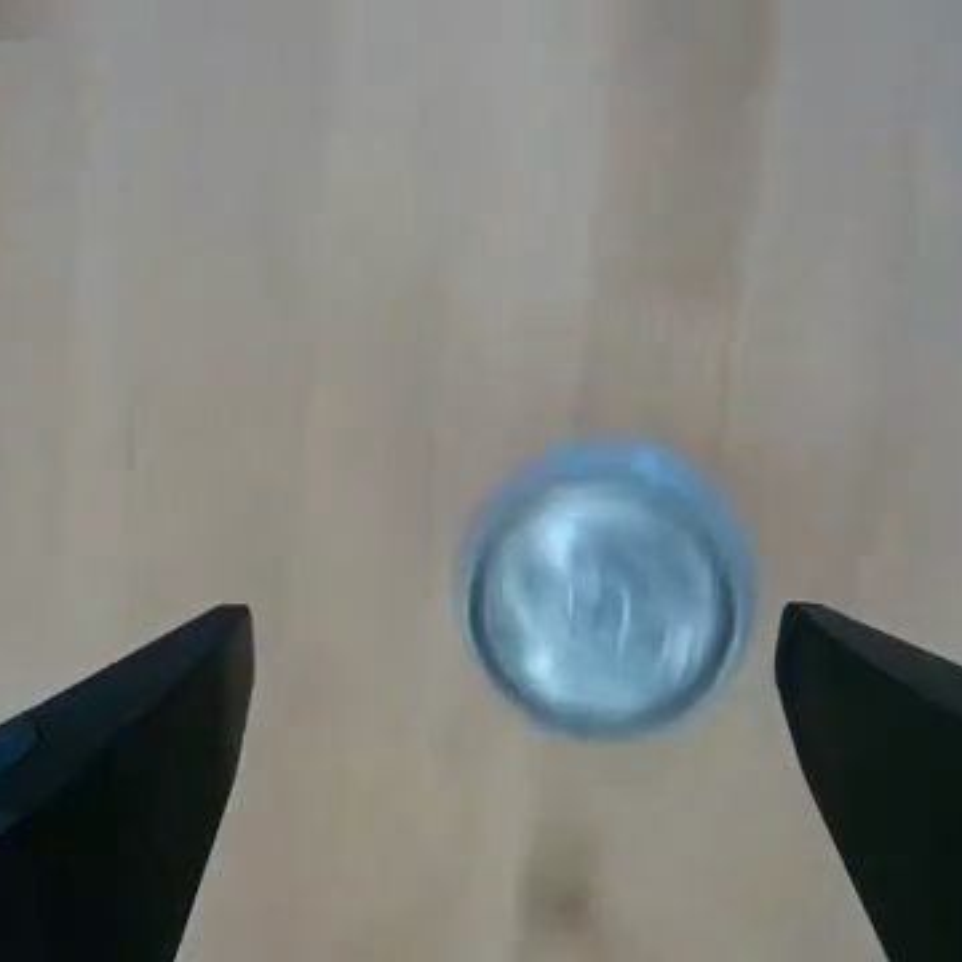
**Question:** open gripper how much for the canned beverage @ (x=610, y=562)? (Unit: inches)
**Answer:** The real width of the canned beverage @ (x=610, y=562) is roughly 3.9 inches.

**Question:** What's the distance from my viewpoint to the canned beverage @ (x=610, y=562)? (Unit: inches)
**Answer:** From the viewpoint of this photo, the canned beverage @ (x=610, y=562) is 11.3 inches away.

